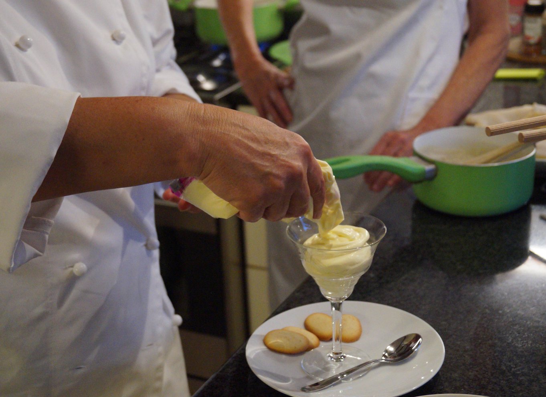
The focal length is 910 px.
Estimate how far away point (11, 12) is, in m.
0.96
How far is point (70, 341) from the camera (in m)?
1.04
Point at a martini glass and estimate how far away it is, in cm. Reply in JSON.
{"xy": [336, 286], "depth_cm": 95.2}
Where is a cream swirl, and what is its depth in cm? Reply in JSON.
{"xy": [338, 253], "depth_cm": 93.6}
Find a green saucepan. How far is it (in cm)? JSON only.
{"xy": [452, 172], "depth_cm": 122.3}
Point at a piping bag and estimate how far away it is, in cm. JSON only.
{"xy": [228, 211], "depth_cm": 91.8}
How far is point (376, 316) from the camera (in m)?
1.03
